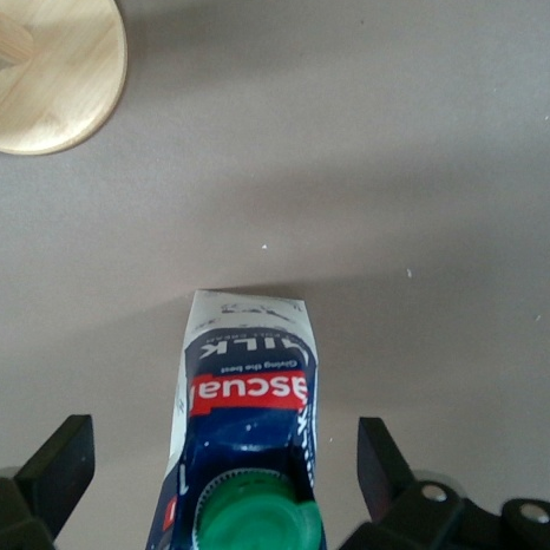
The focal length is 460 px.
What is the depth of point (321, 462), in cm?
34.2
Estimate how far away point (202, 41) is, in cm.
27.8
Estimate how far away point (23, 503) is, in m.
0.10
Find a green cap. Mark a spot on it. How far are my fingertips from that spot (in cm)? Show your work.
Where the fingertips would meet: pixel (225, 444), depth ≈ 16.4 cm
Green cap: pixel (251, 514), depth ≈ 12.2 cm
Ahead = object depth − fingertip depth = 12.2 − 16.4 = -4.2 cm
Right of the fingertips ≈ 1.0 cm
Down from the fingertips ≈ 0.3 cm
Straight-line distance = √(ahead² + right² + down²) = √((-4.2)² + 1.0² + 0.3²) = 4.3 cm
